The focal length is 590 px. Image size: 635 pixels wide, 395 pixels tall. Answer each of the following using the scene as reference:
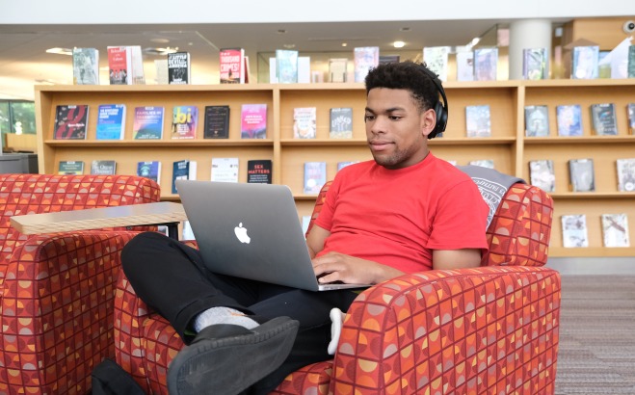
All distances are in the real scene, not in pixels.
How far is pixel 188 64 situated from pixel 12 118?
178 cm

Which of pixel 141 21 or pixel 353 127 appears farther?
pixel 141 21

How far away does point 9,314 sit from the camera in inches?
63.6

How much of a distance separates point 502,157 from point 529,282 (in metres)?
2.97

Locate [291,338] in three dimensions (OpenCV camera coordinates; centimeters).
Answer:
(-5, 26, 108)

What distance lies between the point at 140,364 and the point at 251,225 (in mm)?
453

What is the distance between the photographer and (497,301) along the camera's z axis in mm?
1264

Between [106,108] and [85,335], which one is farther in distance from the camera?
[106,108]

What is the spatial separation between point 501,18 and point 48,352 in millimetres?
5063

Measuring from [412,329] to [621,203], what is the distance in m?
3.79

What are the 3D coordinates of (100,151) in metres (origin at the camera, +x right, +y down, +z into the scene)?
(-1.57, -0.33, 4.26)

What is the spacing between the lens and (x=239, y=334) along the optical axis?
999mm

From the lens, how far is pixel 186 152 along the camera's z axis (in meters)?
4.28

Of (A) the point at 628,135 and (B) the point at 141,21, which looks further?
(B) the point at 141,21

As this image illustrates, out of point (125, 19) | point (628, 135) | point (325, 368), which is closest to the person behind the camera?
point (325, 368)

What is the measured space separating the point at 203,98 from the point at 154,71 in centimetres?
43

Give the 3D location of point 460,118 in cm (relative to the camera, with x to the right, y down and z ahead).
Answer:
(101, -56, 416)

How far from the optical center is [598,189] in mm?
4195

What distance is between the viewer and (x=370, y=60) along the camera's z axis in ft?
13.4

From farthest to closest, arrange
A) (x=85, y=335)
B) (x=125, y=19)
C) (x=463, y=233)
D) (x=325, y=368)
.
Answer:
(x=125, y=19), (x=85, y=335), (x=463, y=233), (x=325, y=368)

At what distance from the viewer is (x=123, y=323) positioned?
4.77ft

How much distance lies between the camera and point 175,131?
13.7ft

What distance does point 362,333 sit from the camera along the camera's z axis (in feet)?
3.32
